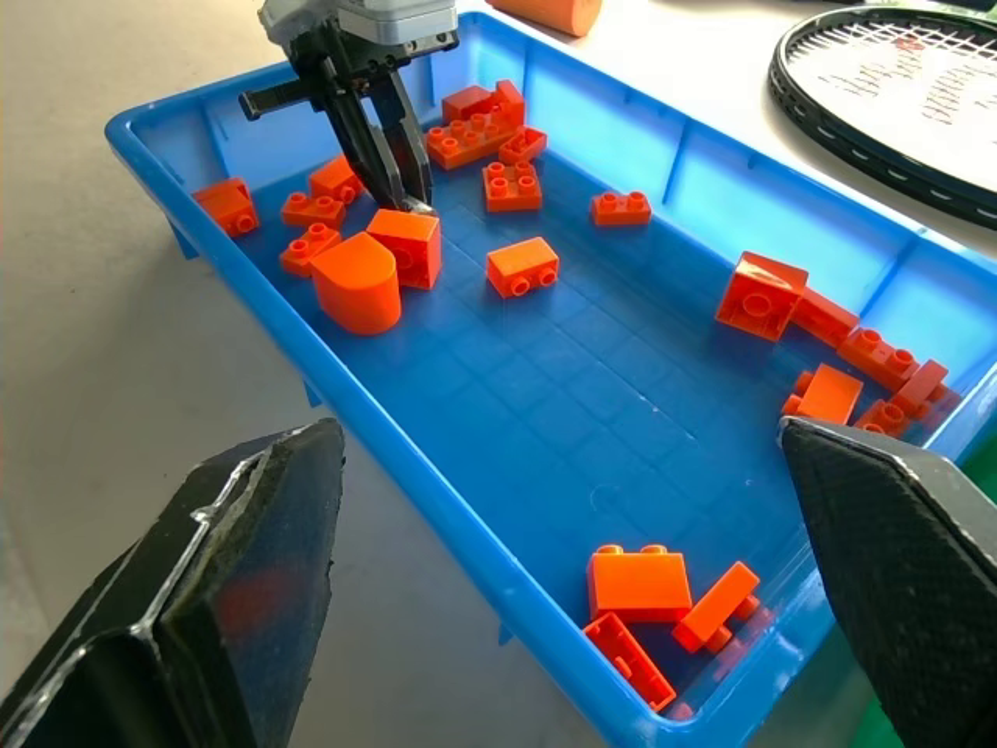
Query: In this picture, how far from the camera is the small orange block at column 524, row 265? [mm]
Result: That's 292 mm.
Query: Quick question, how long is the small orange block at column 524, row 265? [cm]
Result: 3.4 cm or so.
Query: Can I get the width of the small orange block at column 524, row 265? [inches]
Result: Roughly 0.9 in.
